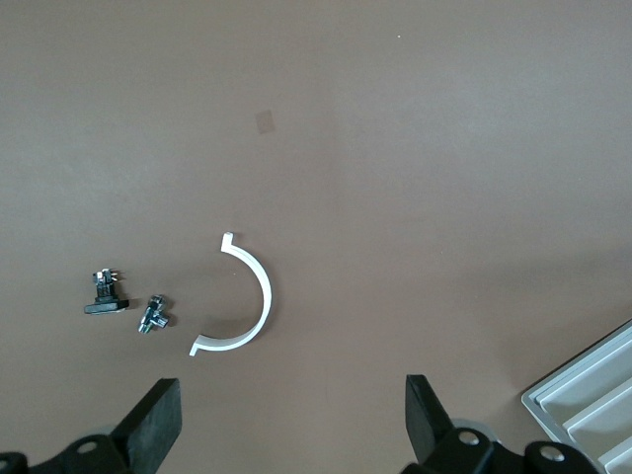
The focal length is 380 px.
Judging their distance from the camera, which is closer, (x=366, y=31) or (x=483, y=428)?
(x=366, y=31)

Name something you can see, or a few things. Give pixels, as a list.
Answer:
- curved white plastic half-ring (267, 293)

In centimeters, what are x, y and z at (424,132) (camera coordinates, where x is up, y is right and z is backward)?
(15.2, 14.7, -53.4)

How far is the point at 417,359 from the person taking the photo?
0.586 metres

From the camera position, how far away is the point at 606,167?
53.2 centimetres

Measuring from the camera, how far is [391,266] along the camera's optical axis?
22.23 inches

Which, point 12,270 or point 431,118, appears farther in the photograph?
point 12,270

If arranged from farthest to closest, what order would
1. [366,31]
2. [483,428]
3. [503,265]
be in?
[483,428] > [503,265] > [366,31]

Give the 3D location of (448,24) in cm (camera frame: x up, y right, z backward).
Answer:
(29.2, 17.5, -51.1)

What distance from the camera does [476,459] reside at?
0.095 meters

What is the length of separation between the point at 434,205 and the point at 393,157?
0.301ft

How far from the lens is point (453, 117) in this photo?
0.529 metres

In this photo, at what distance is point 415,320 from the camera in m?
0.576

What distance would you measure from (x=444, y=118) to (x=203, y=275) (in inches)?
16.34

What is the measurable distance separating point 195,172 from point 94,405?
0.415 m

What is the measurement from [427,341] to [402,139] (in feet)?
0.989

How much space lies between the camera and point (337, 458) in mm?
616

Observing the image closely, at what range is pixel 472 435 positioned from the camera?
10.3cm
